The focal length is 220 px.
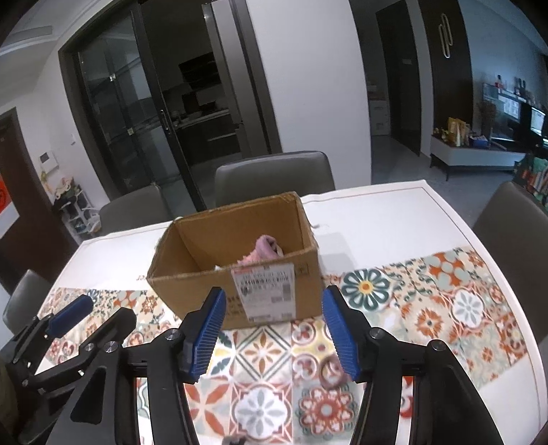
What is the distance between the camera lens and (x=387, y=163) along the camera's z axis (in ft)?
7.398

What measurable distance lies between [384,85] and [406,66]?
0.762 m

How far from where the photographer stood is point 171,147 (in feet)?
4.663

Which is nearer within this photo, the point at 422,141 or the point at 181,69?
the point at 422,141

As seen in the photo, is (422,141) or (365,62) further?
(365,62)

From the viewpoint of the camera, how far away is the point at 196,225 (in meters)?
0.379

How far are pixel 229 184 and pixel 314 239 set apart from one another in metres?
0.482

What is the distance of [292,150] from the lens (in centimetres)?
136.0

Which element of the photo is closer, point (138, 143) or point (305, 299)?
point (305, 299)

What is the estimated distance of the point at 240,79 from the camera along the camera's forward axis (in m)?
1.226

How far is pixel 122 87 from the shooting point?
112.3 cm

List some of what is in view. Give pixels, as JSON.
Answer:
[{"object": "brown hair-tie ring", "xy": [331, 373]}]

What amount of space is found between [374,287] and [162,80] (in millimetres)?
3865

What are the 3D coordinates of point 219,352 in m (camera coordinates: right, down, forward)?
(-0.089, 0.210, 0.306)

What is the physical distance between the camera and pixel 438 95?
155.6 centimetres

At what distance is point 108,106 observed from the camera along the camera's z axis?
3.922 feet

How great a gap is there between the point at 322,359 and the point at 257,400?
112 millimetres

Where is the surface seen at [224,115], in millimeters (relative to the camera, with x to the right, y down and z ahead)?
(-732, -1589, 2947)
